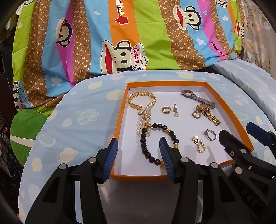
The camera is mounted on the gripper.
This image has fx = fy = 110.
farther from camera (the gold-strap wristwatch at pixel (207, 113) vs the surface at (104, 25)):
the surface at (104, 25)
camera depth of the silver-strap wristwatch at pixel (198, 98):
22 cm
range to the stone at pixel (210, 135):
15 cm
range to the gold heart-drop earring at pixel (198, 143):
14 cm
